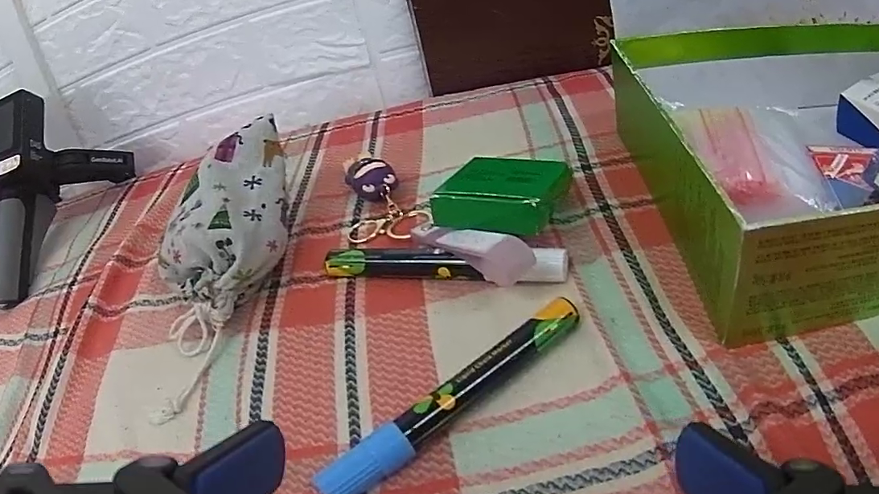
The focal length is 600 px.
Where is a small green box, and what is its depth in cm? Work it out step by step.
Pixel: (499, 194)
Edges: (436, 190), (558, 199)
Size in the image = sqrt((558 - 436)^2 + (199 - 190)^2) = 122 px
Real size: about 6.4 cm
Depth = focal length * real size / size in the image = 600 * 6.4 / 122 = 31.5 cm
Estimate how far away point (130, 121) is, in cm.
51.1
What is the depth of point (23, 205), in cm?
40.9
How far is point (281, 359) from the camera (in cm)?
29.3
